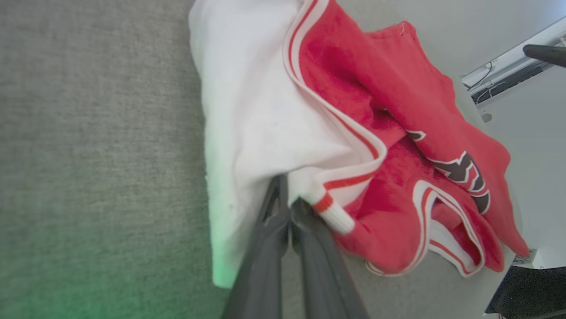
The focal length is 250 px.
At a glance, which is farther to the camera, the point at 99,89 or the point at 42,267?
the point at 99,89

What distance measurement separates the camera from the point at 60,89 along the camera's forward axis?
79 millimetres

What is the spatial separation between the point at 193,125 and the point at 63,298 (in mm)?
65

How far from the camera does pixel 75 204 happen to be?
7.3 cm

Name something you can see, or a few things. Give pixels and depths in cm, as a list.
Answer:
- garment (371, 101): 16.5 cm

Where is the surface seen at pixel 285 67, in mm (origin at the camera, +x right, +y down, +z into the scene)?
(1, -48, 125)

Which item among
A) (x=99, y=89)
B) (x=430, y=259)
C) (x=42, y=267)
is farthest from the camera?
(x=430, y=259)

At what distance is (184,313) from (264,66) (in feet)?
0.344

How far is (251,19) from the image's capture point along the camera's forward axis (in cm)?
11.7

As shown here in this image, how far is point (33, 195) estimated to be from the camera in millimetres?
68

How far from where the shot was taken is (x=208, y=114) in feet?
0.322

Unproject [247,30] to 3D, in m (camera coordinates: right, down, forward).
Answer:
(-0.017, -0.062, 0.116)

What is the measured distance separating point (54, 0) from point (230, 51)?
6.8 cm

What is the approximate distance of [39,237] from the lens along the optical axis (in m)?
0.067

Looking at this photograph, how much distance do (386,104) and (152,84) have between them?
14.0cm

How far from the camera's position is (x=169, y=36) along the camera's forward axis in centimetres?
10.9

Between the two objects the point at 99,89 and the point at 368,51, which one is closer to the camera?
the point at 99,89

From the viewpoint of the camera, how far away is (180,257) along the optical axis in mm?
85
